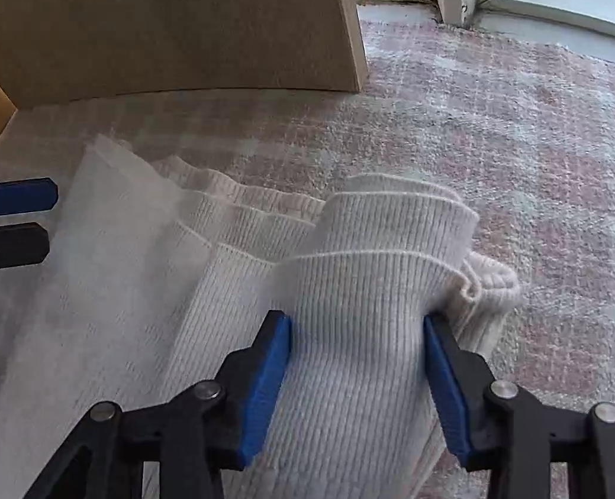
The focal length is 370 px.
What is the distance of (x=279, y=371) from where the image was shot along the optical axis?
0.350 ft

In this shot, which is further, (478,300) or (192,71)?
(192,71)

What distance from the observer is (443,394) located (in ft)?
0.287

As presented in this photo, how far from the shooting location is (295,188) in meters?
0.160

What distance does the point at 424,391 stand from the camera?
0.350ft

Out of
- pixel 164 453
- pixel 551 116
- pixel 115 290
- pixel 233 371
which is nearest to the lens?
pixel 164 453

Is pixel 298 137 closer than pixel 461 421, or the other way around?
pixel 461 421

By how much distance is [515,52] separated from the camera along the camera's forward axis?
15.1cm

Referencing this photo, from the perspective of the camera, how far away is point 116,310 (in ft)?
0.567

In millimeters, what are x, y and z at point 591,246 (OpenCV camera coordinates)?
(108, 1, 108)

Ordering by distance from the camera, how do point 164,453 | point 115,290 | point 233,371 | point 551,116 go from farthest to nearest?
1. point 115,290
2. point 551,116
3. point 233,371
4. point 164,453

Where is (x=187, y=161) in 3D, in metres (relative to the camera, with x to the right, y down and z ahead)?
(-0.067, -0.048, 0.190)

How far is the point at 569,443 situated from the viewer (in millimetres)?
57

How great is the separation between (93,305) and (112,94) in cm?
17.6

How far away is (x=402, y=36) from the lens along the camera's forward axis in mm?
179

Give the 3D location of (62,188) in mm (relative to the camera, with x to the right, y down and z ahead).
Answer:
(-193, -43, 233)

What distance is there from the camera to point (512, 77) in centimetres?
14.7

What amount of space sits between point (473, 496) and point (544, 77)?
0.192 metres

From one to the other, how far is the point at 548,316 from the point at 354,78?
5.48 inches

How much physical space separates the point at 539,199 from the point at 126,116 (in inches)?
10.52

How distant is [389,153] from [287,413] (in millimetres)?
113

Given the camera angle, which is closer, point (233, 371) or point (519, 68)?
point (233, 371)
